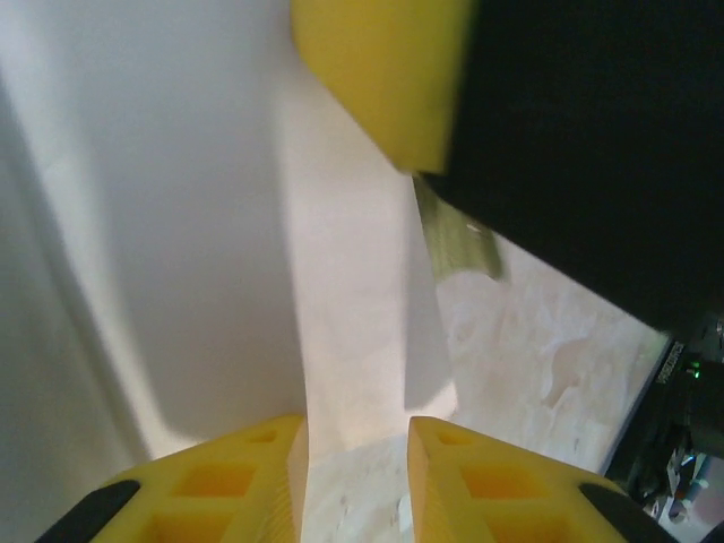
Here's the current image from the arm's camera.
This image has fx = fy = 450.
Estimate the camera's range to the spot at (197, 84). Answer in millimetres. 98
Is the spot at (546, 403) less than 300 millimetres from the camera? Yes
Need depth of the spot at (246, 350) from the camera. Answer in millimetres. 107
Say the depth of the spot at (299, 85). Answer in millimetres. 114
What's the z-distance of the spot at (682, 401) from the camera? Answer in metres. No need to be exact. 0.29
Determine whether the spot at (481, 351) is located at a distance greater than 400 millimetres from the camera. No
